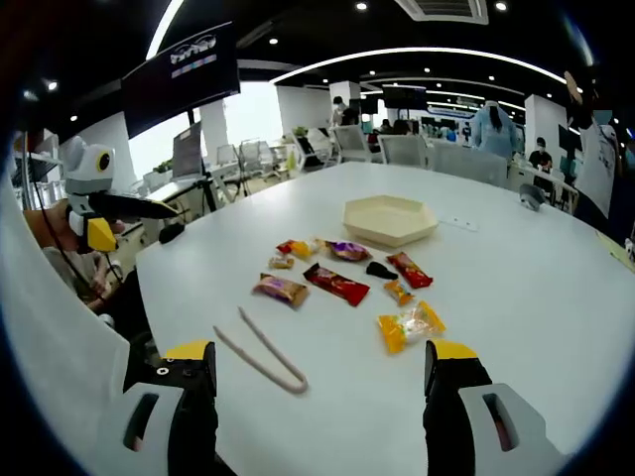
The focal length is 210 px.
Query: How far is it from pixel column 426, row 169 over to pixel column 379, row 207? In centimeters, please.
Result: Somewhere around 153 centimeters.
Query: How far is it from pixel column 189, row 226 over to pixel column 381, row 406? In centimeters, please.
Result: Somewhere around 68 centimeters.
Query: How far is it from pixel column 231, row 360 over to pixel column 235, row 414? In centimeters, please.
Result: Somewhere around 7 centimeters.
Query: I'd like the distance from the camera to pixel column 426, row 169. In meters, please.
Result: 1.66 meters or so.
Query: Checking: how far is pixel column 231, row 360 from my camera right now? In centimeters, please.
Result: Looks like 20 centimeters.
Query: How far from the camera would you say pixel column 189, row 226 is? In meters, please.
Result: Estimated at 0.58 meters.
